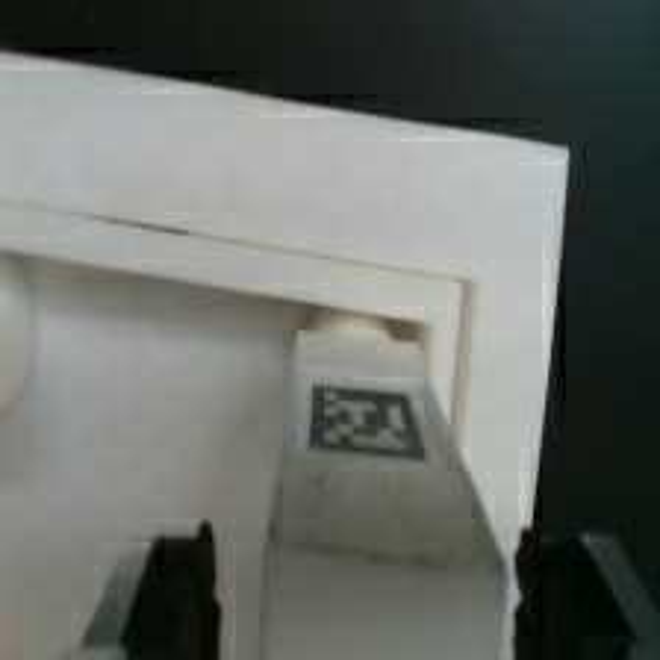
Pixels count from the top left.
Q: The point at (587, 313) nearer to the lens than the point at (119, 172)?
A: no
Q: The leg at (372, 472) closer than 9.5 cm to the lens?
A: yes
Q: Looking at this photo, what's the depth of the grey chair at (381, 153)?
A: no grey chair in view
